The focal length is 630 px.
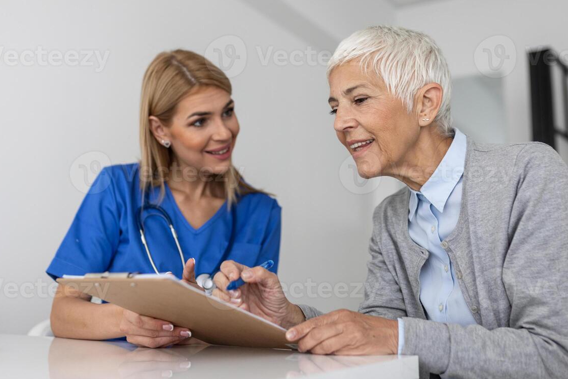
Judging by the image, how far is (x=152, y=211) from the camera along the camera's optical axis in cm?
177

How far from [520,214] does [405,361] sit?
384 mm

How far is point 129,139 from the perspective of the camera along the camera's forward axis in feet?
8.47

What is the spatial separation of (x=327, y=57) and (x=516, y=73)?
130 centimetres

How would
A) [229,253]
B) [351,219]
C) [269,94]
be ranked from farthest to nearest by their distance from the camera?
[351,219] > [269,94] > [229,253]

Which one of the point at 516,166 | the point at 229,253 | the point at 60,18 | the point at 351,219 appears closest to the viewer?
the point at 516,166

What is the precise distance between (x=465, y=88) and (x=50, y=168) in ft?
13.9

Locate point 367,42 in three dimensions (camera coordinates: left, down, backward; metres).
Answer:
(-0.18, -0.31, -1.33)

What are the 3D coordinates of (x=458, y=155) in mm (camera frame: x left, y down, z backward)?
(-352, -69, -1283)

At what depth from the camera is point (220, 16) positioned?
3.16 m

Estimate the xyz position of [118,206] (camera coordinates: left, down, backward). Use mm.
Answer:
(455, 47, -1716)

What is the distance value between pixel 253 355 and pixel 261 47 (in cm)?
270

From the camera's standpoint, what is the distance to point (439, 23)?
15.1ft

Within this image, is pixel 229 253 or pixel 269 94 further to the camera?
pixel 269 94

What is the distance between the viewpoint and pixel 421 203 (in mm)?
1331

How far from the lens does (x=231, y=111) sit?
6.49 ft

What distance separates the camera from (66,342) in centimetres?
124

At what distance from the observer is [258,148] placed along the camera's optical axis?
3360 millimetres

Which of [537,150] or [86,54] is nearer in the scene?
[537,150]

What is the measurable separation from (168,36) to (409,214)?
1.84m

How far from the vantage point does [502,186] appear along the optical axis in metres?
1.15

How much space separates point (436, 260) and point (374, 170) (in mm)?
230

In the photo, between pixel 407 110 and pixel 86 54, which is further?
pixel 86 54
